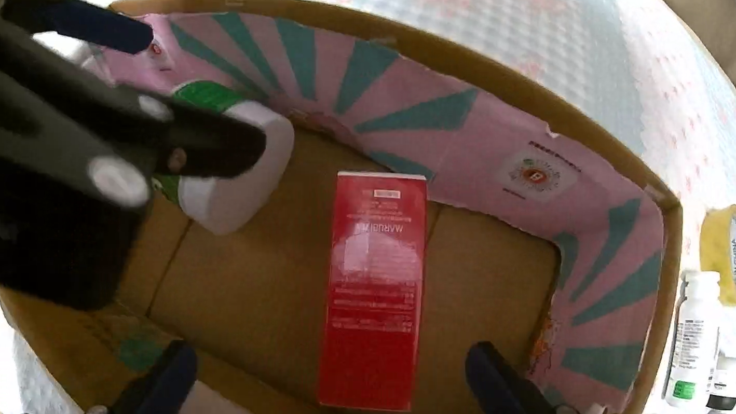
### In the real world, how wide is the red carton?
About 4.1 cm, judging by the image.

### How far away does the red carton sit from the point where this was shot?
Its depth is about 13.4 cm.

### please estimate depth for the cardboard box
About 9.2 cm from the camera.

